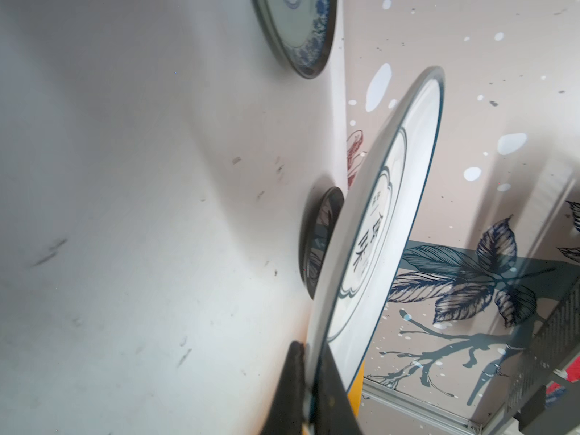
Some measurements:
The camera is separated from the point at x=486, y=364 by 593 millimeters.
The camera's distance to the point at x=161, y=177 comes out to 129 millimeters.
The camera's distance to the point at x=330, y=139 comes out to 338 millimeters.
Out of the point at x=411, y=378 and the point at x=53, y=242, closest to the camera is the point at x=53, y=242.
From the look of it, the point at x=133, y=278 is 125 millimeters from the camera.
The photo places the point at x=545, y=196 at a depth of 344 millimeters.
